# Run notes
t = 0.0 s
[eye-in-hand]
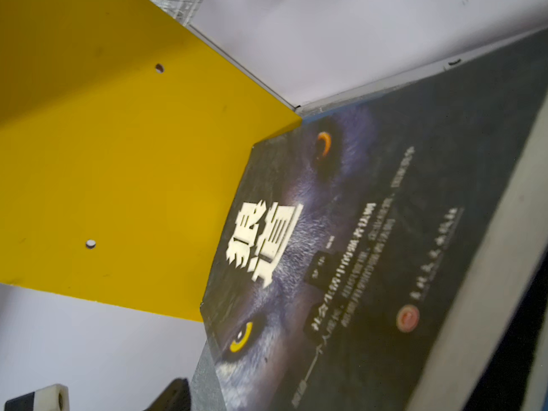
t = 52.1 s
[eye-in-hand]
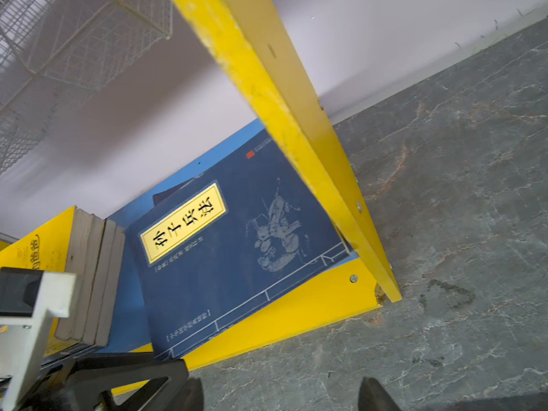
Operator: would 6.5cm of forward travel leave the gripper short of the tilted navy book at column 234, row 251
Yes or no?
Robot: Yes.
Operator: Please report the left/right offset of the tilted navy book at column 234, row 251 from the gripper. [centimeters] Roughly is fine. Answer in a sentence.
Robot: In the left-right direction, the tilted navy book at column 234, row 251 is displaced from the claw by 3cm to the left.
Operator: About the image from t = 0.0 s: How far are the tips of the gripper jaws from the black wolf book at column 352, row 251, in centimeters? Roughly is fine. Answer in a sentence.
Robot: The gap between the jaw tips and the black wolf book at column 352, row 251 is about 5cm.
